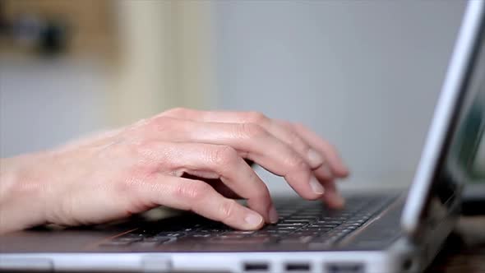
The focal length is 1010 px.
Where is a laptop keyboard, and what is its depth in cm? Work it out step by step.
Position in the image: (279, 233)
Edges: (102, 245), (393, 198)
Size in the image = √((393 - 102)² + (245 - 198)²) = 295 px
Actual size ≈ 14.5 cm
Depth = focal length · actual size / size in the image = 1010 · 14.5 / 295 = 49.6 cm
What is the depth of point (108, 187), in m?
0.52
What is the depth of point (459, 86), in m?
0.39
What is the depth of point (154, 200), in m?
0.51
